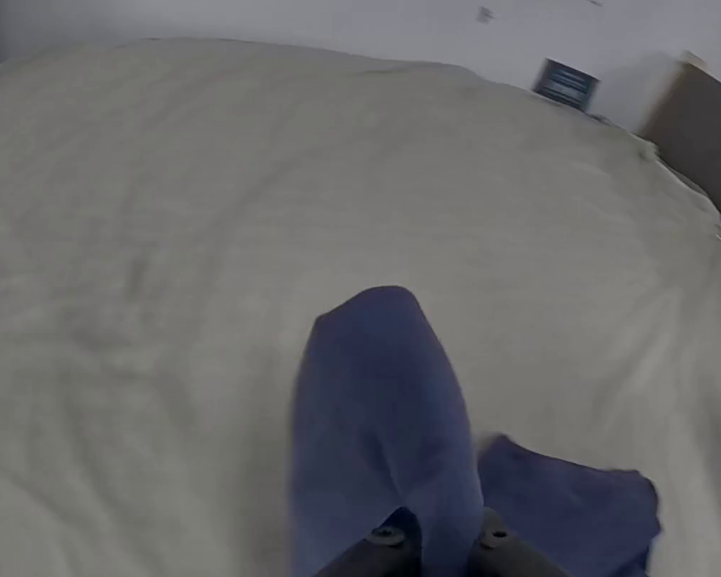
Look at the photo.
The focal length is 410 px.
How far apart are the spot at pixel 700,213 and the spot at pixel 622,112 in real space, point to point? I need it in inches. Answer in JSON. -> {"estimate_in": 22.1}
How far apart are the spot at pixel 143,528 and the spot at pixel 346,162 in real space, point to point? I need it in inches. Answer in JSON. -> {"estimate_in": 18.1}
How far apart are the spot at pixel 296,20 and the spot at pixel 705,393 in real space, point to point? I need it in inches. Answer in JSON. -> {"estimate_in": 46.3}
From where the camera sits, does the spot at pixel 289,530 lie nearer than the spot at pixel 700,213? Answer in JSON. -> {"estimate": true}
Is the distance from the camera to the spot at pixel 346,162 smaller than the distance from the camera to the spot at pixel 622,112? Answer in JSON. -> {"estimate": true}
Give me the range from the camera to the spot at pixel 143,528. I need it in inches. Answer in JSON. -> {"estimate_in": 8.5}
